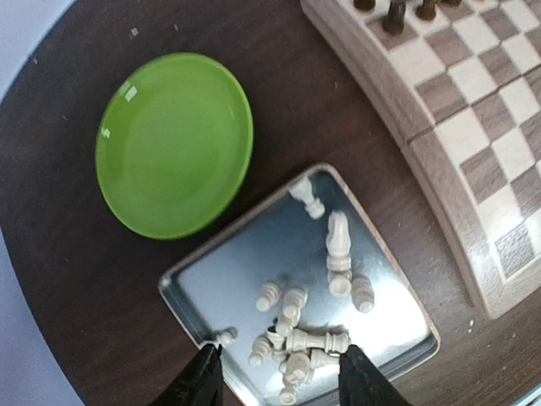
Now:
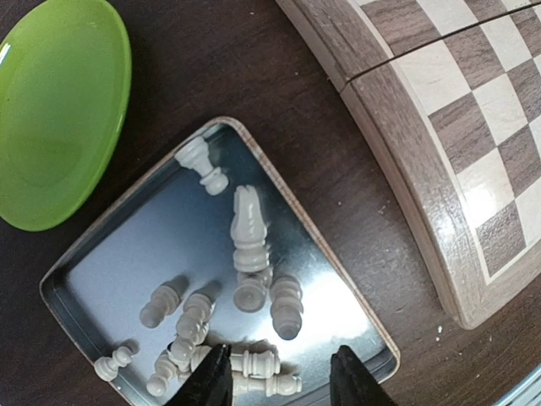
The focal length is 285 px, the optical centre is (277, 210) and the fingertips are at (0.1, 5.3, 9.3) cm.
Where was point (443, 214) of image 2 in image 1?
[470, 233]
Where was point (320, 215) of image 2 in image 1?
[386, 233]
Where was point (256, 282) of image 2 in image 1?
[342, 277]
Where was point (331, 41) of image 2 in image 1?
[395, 113]
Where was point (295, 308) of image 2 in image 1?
[369, 294]
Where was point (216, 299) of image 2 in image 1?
[309, 292]
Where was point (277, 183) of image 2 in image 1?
[359, 211]
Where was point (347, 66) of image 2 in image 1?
[405, 131]
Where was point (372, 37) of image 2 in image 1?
[422, 110]
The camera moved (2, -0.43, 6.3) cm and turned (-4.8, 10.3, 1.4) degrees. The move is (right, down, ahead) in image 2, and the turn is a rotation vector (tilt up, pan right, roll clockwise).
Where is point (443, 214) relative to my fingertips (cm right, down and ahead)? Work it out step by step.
Match in image 1: (470, 233)
Lens distortion: too large to triangulate
Estimated depth ≈ 11.4 cm
Right of the camera ≈ 7.5 cm
Down from the camera ≈ 0.2 cm
From the fingertips = (right, down, depth) − fingertips = (7.5, 0.2, 11.4) − (0.1, 5.3, 9.3) = (7.4, -5.1, 2.1) cm
Would the fingertips close on that exact spot? no
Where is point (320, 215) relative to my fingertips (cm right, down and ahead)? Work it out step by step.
Match in image 1: (386, 233)
Lens distortion: too large to triangulate
Estimated depth ≈ 14.1 cm
Right of the camera = (x − centre x) × depth / focal length = (320 − 277) × 14.1 / 285 = 2.1 cm
Down from the camera = (y − centre y) × depth / focal length = (215 − 210) × 14.1 / 285 = 0.2 cm
From the fingertips = (right, down, depth) − fingertips = (2.1, 0.2, 14.1) − (0.1, 5.3, 9.3) = (2.0, -5.1, 4.8) cm
Would the fingertips close on that exact spot? no
